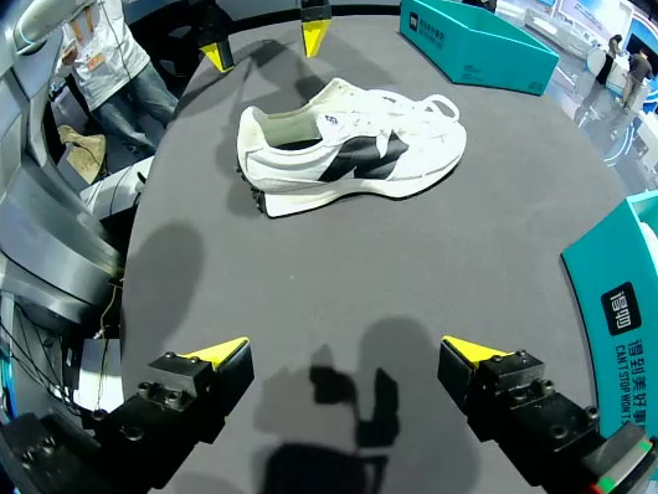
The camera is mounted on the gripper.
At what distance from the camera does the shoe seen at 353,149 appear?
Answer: The shoe seen at 353,149 sits about 254 mm away.
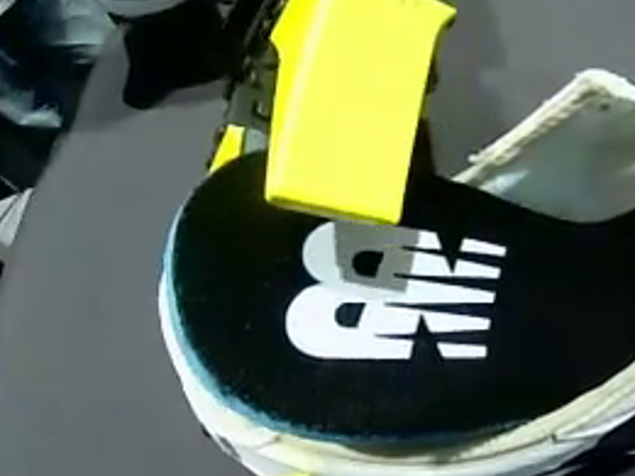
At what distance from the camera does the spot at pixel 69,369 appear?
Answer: The spot at pixel 69,369 sits about 263 mm away.
